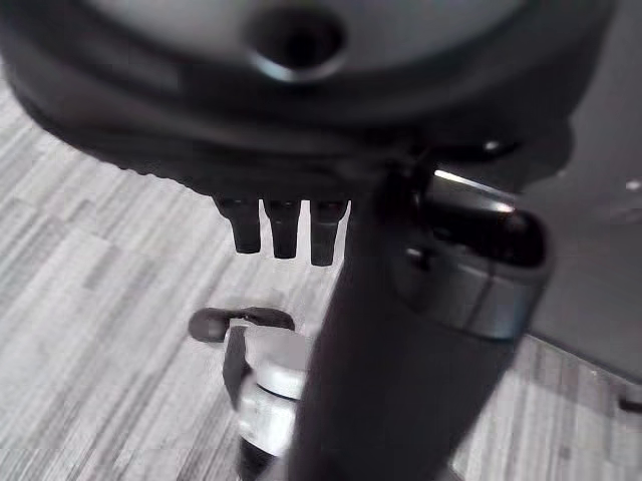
The depth of the spot at (599, 396) is 82 centimeters.
From the lens, the spot at (125, 241) is about 63 centimeters away.
When the spot at (472, 343) and the spot at (450, 446) are compared by camera distance, the farther is the spot at (450, 446).
